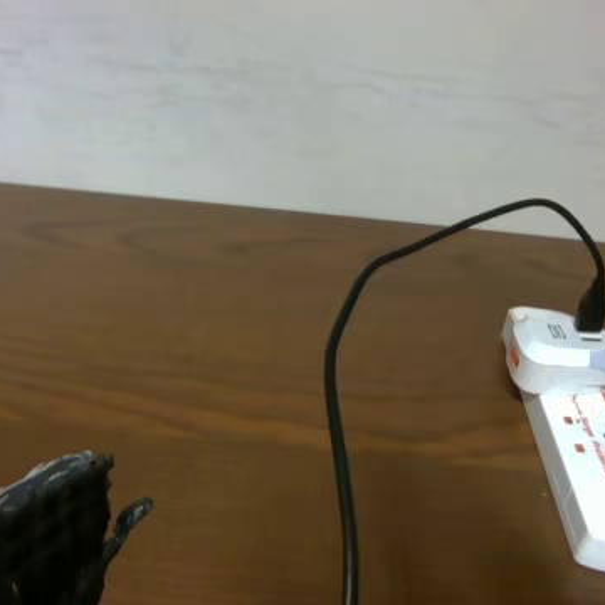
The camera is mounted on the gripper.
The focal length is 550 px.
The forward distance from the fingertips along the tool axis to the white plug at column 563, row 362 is 0.221 meters.
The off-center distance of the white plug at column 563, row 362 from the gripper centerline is 0.121 meters right.
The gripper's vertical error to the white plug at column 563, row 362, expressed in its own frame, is 0.105 meters down.
